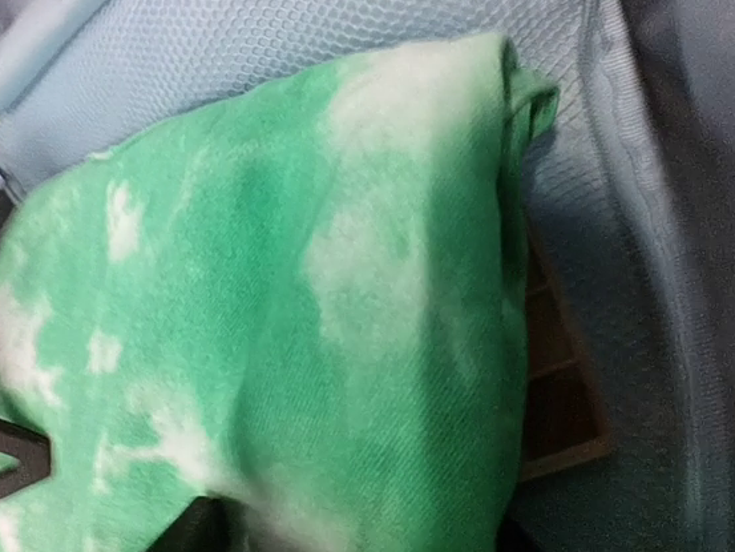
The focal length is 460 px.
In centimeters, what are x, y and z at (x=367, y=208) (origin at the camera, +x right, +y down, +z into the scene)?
(0.0, -1.2, 8.1)

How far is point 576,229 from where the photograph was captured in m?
0.11

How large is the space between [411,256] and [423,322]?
1.1 centimetres

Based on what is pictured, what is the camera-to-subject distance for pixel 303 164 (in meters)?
0.09

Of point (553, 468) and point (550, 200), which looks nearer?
point (553, 468)

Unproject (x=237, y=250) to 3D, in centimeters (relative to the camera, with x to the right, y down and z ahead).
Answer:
(-2.9, -0.6, 9.9)

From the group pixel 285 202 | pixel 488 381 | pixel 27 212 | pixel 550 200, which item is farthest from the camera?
pixel 27 212

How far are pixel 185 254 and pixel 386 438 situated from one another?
6.7cm

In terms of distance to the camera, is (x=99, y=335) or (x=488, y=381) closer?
(x=488, y=381)

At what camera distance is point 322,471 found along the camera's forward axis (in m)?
0.07

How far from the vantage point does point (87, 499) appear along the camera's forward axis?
0.369ft

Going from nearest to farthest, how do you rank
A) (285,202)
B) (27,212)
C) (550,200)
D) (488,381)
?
(488,381)
(285,202)
(550,200)
(27,212)

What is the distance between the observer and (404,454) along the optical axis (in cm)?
6.9

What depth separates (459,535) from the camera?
6.5 cm

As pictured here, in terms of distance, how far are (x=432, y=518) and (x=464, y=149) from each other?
0.06m

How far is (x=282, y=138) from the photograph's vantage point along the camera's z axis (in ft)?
0.32

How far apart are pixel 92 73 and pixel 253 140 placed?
4.32 inches

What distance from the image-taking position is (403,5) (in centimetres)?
11.3

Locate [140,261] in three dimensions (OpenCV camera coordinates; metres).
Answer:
(-0.064, -0.004, 0.118)

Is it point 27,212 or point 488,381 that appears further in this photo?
point 27,212

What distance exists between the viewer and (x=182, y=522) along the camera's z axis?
0.08 metres

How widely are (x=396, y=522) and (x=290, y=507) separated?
0.02 metres

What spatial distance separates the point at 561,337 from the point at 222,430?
3.25 inches
